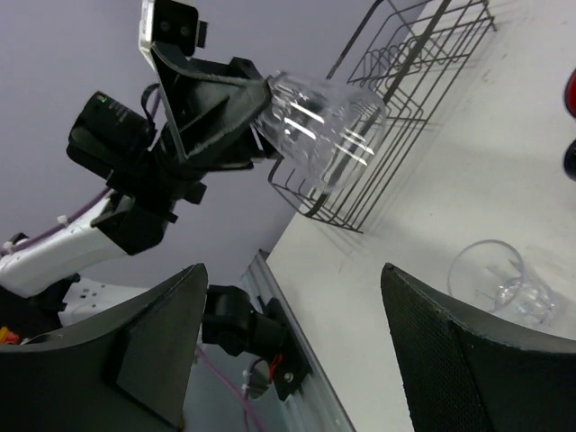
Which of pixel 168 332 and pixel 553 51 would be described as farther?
pixel 553 51

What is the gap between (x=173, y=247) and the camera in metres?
0.79

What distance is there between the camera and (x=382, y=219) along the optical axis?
1.742 feet

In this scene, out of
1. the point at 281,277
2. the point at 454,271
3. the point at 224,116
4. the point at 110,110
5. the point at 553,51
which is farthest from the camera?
the point at 281,277

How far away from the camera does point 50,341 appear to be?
6.6cm

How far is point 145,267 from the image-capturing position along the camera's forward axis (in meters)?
0.79

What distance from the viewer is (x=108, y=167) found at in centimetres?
33.3

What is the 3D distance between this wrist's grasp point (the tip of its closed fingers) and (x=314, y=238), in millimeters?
528

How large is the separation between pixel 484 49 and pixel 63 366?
2.038 ft

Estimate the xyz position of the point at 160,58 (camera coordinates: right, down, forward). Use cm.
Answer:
(-9.8, -11.8, 25.5)

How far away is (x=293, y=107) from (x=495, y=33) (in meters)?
0.47

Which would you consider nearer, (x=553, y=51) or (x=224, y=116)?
(x=224, y=116)

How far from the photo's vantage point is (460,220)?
1.349ft

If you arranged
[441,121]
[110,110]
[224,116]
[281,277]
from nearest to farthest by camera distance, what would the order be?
[224,116] → [110,110] → [441,121] → [281,277]

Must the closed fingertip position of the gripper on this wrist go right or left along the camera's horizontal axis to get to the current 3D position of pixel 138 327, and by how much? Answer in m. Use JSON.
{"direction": "left", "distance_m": 0.036}

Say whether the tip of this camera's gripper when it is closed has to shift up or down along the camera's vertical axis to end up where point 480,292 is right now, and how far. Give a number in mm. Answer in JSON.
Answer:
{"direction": "down", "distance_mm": 53}

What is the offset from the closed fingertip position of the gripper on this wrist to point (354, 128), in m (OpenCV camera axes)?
(0.034, -0.069, 0.043)

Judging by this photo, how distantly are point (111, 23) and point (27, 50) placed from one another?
145mm

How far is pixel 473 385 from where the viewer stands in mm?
70

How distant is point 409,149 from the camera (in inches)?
21.79

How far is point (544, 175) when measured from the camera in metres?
0.35

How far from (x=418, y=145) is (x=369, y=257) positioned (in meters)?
0.19

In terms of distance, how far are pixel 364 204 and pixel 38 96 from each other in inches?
23.83

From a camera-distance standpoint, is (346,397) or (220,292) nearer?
(346,397)

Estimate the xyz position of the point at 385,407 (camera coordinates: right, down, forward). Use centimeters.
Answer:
(9.8, 20.0, 37.9)

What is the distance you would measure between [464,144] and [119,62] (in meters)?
0.60

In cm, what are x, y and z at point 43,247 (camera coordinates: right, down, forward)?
(-29.4, 3.0, 40.9)
